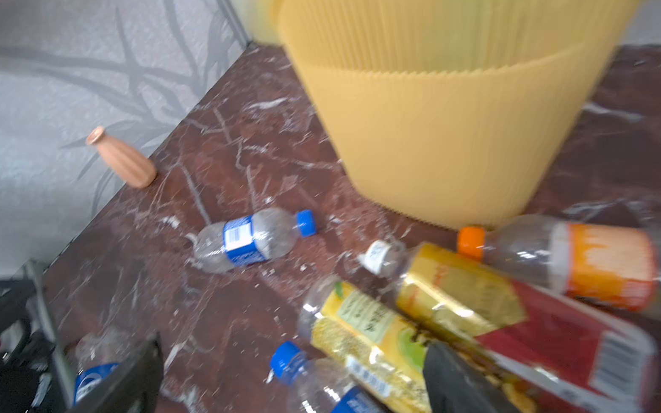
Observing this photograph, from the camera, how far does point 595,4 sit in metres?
0.136

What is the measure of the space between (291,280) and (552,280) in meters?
0.241

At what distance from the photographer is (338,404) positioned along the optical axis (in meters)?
0.226

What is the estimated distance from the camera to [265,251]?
0.348 meters

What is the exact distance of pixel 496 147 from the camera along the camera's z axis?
0.690 feet

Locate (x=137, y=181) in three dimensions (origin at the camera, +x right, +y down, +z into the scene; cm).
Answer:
(-38.1, -4.6, 51.1)

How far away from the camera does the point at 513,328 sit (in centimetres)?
21.8

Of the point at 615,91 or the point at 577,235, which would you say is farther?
the point at 615,91

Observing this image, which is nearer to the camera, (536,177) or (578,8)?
(578,8)

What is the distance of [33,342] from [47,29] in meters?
0.521

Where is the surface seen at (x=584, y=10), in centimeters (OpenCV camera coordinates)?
(10.8, -8.0, 13.7)

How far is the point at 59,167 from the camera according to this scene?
529 millimetres

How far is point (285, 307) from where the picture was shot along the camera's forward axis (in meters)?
0.336

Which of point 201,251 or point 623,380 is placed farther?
point 201,251

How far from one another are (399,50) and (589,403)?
0.722 feet

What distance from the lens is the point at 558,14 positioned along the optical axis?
137 mm

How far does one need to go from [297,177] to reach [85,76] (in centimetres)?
51.1
